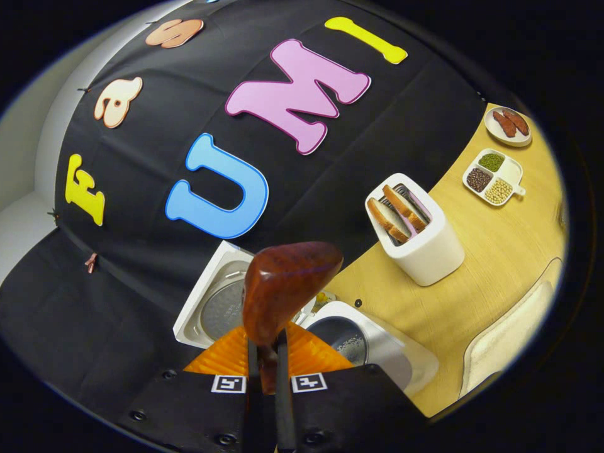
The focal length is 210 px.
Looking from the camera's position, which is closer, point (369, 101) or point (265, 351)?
point (265, 351)

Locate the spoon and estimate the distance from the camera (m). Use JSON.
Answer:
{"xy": [285, 285], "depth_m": 0.076}

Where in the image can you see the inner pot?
(342, 336)

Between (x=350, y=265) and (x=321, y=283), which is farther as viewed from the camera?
(x=350, y=265)

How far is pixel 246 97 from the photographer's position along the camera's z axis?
435 millimetres

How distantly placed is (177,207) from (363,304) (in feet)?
2.191

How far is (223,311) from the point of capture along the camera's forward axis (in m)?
0.301

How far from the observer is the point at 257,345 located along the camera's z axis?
0.096 metres

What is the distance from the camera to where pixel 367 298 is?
0.501 metres

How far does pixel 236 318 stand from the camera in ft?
1.043

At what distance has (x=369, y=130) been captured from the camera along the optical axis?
499 millimetres

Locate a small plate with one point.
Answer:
(508, 126)

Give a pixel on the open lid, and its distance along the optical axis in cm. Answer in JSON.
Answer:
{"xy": [214, 302], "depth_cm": 28.8}

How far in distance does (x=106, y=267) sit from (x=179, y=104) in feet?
2.660

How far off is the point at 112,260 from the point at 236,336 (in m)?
0.867

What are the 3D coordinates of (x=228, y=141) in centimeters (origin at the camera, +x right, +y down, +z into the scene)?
(-19.9, -27.9, 50.5)

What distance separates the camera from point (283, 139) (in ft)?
1.686

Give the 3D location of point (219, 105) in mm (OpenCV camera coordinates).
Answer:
(-215, -400, 443)

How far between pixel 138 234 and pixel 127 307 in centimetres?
46.4

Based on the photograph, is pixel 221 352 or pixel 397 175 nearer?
pixel 221 352

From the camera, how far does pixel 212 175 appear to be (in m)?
0.556

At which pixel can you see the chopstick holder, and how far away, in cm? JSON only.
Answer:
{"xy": [421, 242], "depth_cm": 29.1}
